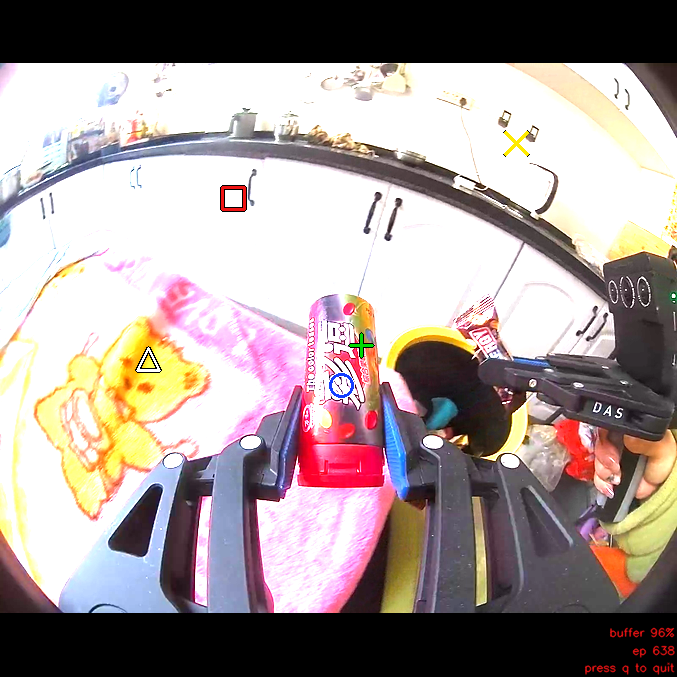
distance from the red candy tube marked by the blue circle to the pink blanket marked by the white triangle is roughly 243mm
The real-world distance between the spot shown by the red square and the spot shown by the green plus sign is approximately 884mm.
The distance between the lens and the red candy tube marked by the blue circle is 101mm.
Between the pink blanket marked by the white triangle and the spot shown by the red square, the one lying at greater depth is the spot shown by the red square.
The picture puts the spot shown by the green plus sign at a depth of 113mm.
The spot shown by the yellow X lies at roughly 719mm from the camera.
